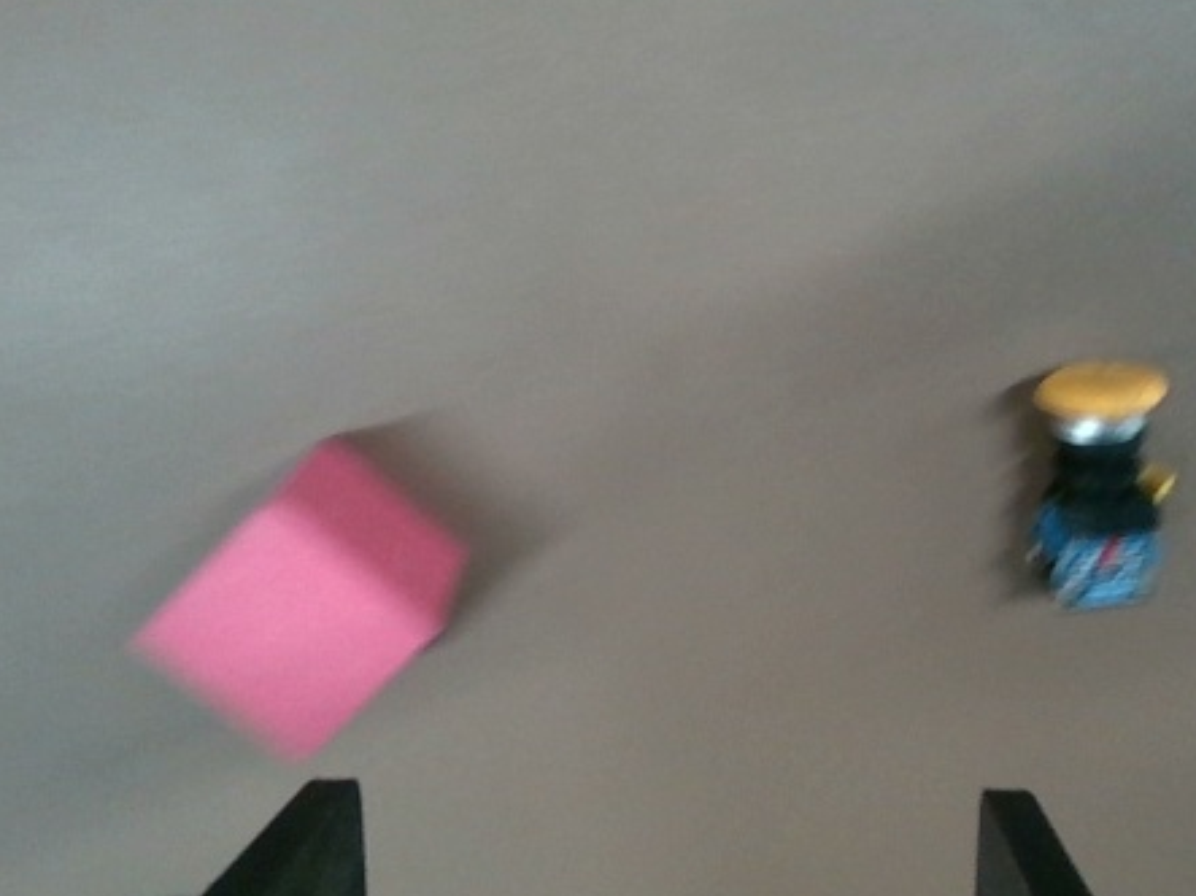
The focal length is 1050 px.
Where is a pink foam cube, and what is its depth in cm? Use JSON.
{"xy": [303, 632], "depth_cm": 29.4}
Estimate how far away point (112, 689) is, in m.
0.35
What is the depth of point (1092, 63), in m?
0.33
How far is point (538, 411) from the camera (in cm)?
34.0
